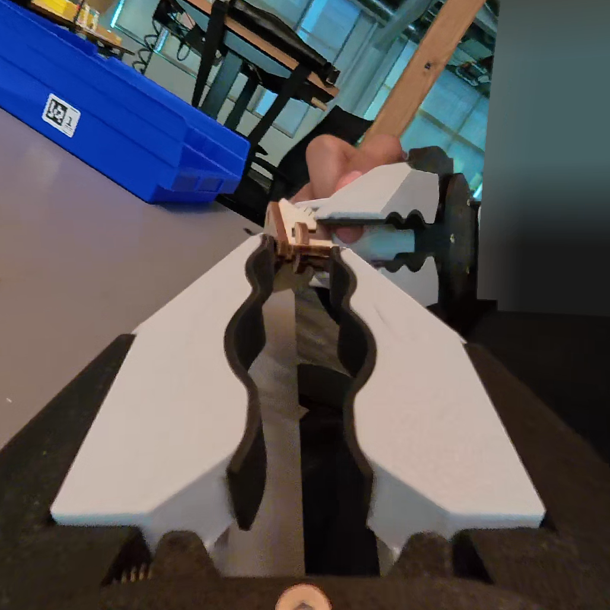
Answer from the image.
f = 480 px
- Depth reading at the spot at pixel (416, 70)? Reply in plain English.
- Estimated at 2751 millimetres.
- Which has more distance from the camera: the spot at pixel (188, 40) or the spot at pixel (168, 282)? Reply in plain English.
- The spot at pixel (188, 40) is further away.
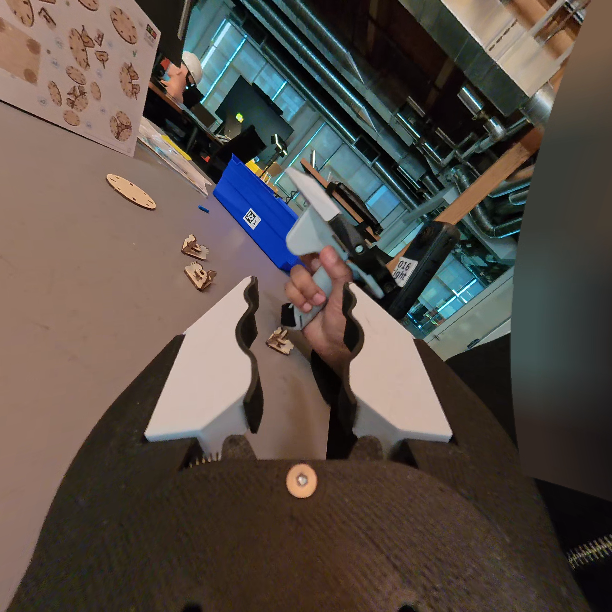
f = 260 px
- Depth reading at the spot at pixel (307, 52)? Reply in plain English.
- Estimated at 4550 millimetres.
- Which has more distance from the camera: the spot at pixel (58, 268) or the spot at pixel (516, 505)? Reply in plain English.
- The spot at pixel (58, 268) is further away.
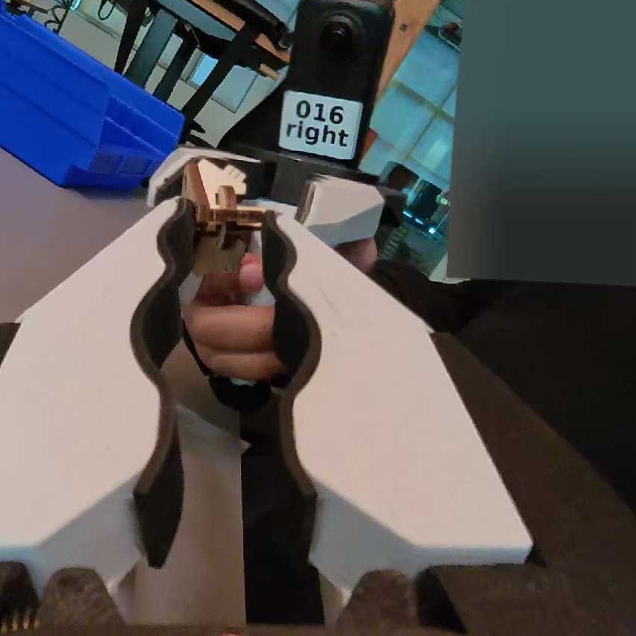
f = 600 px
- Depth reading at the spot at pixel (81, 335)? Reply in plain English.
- Estimated at 89 millimetres.
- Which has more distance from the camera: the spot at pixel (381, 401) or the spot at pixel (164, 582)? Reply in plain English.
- The spot at pixel (164, 582) is further away.
